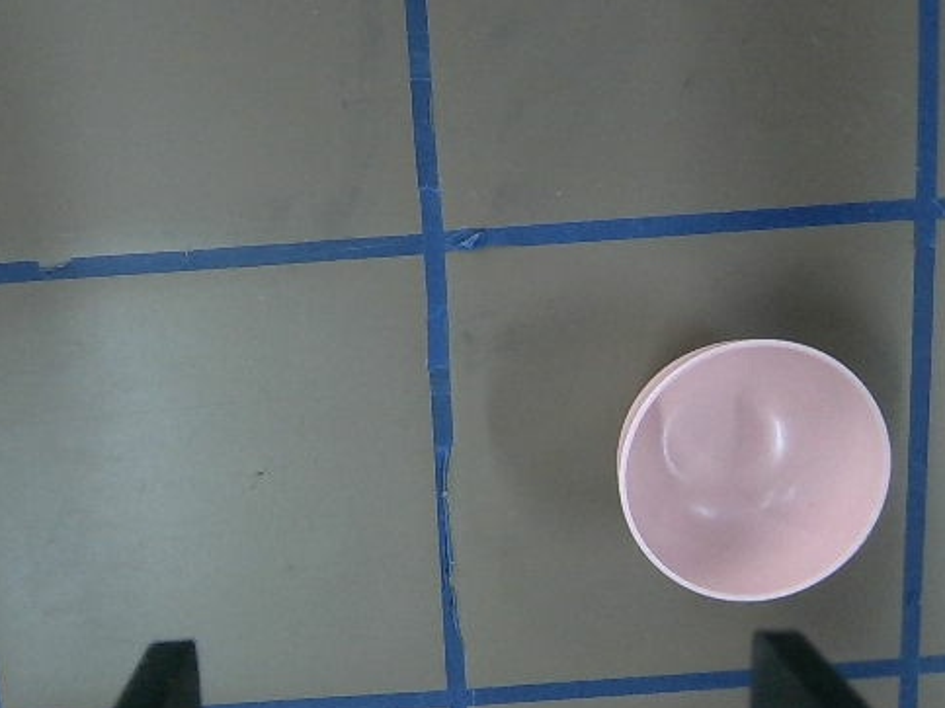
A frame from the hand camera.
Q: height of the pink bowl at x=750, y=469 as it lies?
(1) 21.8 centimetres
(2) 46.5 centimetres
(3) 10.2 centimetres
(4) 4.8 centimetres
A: 4
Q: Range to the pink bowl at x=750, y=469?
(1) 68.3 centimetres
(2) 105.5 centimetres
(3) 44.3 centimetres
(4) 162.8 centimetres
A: 3
